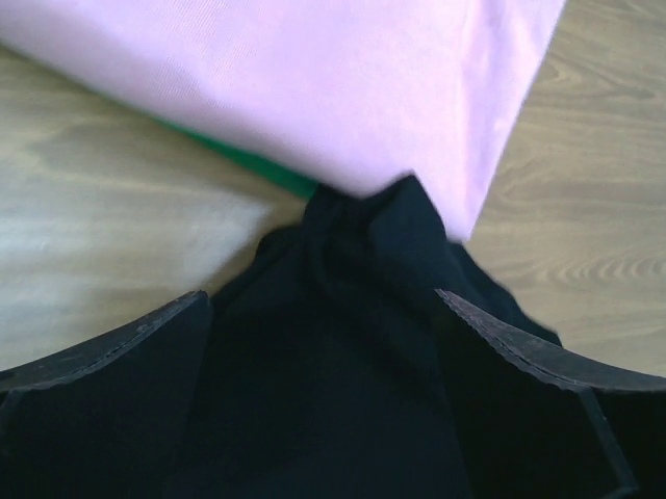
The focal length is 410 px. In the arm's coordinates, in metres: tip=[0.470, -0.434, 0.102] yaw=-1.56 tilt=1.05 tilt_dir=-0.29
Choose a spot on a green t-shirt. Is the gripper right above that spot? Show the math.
Green t-shirt: pixel (279, 176)
Spot straight below the gripper: (276, 298)
Error right in the image ≈ 0.005 m
Error up in the image ≈ 0.062 m
Image right, in the arm's axes = (cos(yaw), sin(yaw)) = (cos(-1.56), sin(-1.56)) = (0.011, -1.000)
Image up, in the arm's axes = (-sin(yaw), cos(yaw)) = (1.000, 0.011)
Move = error right × image right + error up × image up = 0.005 × (0.011, -1.000) + 0.062 × (1.000, 0.011) = (0.062, -0.004) m
Target = tip + move = (0.470, -0.434) + (0.062, -0.004) = (0.532, -0.438) m
Length of the move = √(0.062² + (-0.004)²) = 0.062 m
Lined up (within 0.02 m)? 0.062 ≥ 0.02, so no
